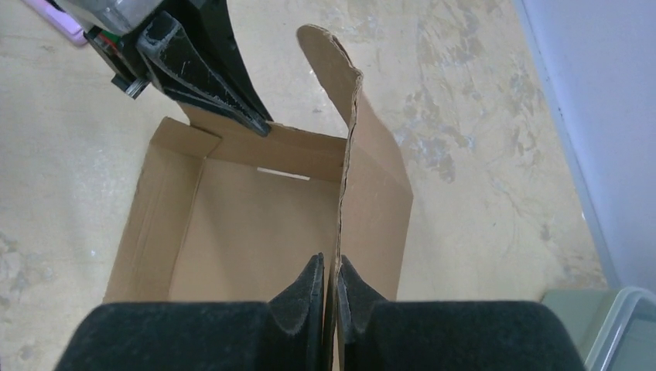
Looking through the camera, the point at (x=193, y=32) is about 18.3cm away.
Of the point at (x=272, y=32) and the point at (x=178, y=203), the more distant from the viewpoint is the point at (x=272, y=32).
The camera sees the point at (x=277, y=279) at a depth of 38.4cm.
